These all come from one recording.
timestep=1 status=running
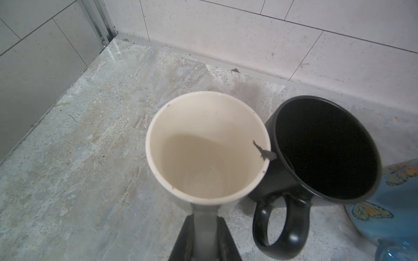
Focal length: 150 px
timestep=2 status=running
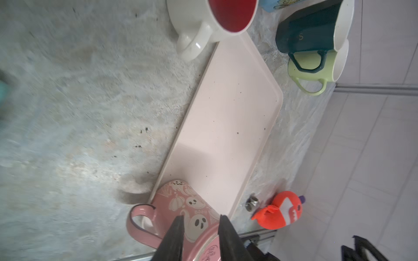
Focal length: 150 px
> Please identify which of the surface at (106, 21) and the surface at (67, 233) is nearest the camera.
the surface at (106, 21)
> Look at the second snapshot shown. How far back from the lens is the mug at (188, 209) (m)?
0.206 m
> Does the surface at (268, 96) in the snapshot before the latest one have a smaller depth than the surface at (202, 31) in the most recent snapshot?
no
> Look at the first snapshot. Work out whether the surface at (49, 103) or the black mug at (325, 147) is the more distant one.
the surface at (49, 103)
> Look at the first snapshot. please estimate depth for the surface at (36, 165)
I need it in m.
0.184 m
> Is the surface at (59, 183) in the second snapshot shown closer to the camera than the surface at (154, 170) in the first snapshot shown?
no
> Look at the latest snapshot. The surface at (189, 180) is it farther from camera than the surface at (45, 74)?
yes
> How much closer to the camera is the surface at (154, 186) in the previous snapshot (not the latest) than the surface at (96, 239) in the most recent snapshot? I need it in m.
0.036 m
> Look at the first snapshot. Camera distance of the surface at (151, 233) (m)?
0.161 m
